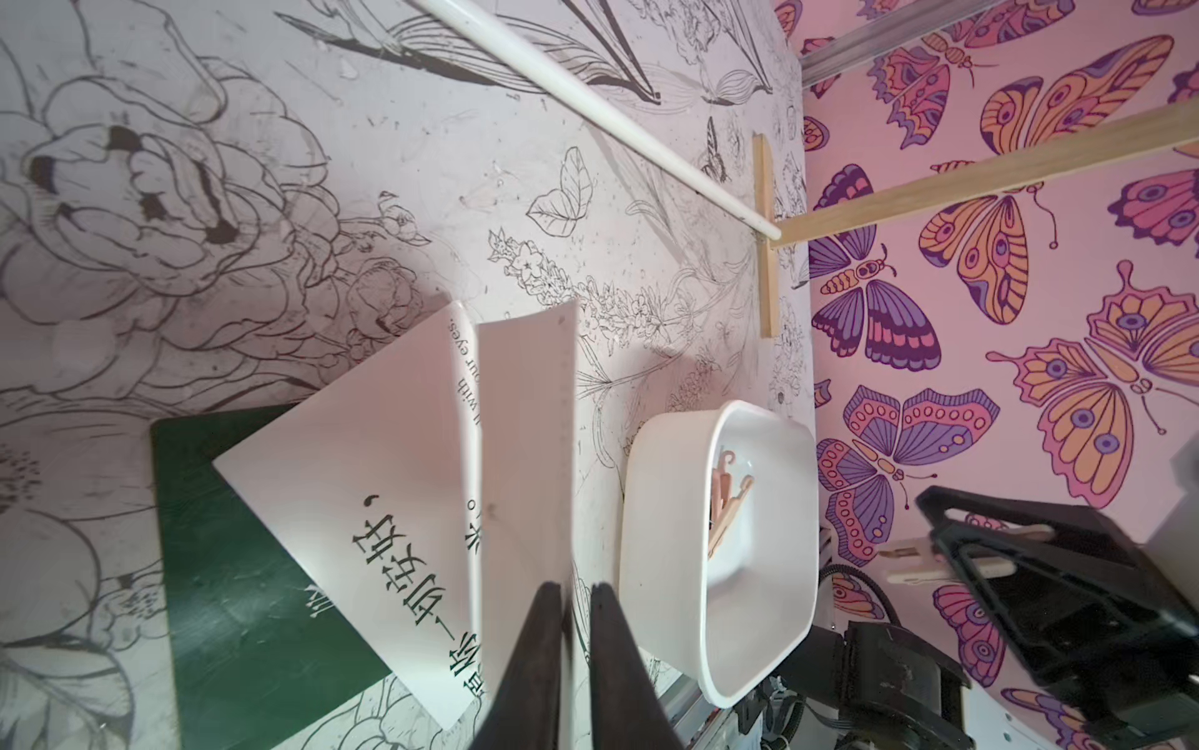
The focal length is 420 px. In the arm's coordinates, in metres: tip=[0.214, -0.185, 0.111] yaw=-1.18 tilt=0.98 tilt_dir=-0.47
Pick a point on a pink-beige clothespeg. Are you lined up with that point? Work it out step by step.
Pink-beige clothespeg: at (926, 574)
Where the gripper would land if it went straight down: (385, 528)
Gap right in the picture ≈ 0.250 m
Gap up in the picture ≈ -0.047 m
Picture right, in the arm's axes = (cos(yaw), sin(yaw)) = (cos(-1.18), sin(-1.18)) = (0.381, -0.925)
Picture up, in the arm's axes = (-sin(yaw), cos(yaw)) = (0.925, 0.381)
Move = gap right × picture right + gap up × picture up = 0.250 × (0.381, -0.925) + (-0.047) × (0.925, 0.381) = (0.052, -0.249) m
Goal = tip + move = (0.214, -0.185) + (0.052, -0.249) = (0.266, -0.434) m
Length of the move = √(0.052² + (-0.249)²) = 0.254 m
Lined up (within 0.02 m)? 0.254 ≥ 0.02, so no
